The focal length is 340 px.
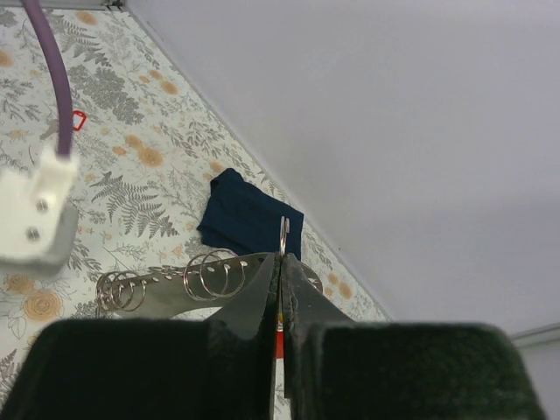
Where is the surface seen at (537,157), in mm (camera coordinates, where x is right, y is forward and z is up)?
(423, 562, 94)

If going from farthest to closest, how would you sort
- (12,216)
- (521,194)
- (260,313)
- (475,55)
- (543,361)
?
(543,361)
(521,194)
(475,55)
(12,216)
(260,313)

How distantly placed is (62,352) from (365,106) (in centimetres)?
69.5

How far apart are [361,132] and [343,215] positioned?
0.660 feet

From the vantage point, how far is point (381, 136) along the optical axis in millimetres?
676

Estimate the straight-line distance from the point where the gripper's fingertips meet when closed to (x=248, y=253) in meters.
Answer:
0.507

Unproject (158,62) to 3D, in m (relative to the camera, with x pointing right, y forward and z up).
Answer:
(-0.289, 0.791, 0.352)

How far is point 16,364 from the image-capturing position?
0.383 metres

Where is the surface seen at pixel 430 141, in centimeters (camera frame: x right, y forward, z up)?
(27.5, 63.4, 13.5)

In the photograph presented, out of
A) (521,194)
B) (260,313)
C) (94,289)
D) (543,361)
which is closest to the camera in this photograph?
(260,313)

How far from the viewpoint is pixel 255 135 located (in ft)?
2.698

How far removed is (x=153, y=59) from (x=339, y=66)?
43.2 cm

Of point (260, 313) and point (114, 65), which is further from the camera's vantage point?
point (114, 65)

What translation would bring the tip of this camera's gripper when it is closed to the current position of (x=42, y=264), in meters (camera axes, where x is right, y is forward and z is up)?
(-0.137, 0.044, -0.010)

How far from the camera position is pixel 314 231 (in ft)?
2.706

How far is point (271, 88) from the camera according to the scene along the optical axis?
0.747m

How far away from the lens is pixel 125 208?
1.833 ft

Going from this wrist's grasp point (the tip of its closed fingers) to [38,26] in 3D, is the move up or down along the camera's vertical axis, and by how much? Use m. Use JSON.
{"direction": "up", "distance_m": 0.115}

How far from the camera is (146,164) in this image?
62.8 cm

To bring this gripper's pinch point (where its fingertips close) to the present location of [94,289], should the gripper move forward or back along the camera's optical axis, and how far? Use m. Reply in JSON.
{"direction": "forward", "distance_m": 0.320}

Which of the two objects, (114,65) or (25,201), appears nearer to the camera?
(25,201)

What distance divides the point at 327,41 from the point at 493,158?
37.0 cm

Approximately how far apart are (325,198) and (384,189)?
0.143 meters

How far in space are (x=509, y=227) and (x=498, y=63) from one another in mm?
291

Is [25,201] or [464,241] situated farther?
[464,241]

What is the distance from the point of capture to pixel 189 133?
734 millimetres

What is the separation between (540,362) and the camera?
2.128ft
